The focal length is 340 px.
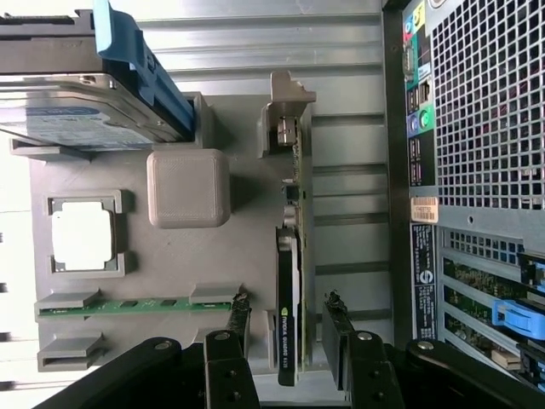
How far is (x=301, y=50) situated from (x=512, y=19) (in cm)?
15.0

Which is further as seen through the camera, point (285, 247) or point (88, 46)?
point (285, 247)

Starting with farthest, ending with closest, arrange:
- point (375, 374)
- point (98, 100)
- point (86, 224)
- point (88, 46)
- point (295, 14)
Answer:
point (295, 14), point (86, 224), point (98, 100), point (88, 46), point (375, 374)

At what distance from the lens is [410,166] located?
0.821ft

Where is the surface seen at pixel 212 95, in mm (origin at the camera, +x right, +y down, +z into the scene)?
(-47, -90, 265)

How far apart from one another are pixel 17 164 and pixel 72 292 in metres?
0.111

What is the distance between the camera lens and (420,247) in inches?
10.09

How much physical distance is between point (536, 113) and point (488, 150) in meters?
0.033

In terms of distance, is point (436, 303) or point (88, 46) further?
point (436, 303)

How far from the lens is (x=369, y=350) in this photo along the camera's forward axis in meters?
0.095

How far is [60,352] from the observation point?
0.238 m

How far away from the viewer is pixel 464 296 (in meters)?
0.222

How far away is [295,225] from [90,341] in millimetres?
185

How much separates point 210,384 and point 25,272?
0.853ft

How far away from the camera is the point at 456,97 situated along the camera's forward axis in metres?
0.192

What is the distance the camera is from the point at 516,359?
0.525 ft

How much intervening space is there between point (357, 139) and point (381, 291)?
0.125m

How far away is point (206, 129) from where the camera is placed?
234 millimetres

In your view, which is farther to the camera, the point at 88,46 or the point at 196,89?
the point at 196,89

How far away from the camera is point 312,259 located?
268 millimetres

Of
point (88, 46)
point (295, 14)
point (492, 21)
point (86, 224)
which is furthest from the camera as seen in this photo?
point (295, 14)

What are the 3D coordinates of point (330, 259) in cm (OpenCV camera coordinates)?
(4.8, 4.1, 27.1)

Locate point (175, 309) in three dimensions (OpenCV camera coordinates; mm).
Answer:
(-67, 71, 235)
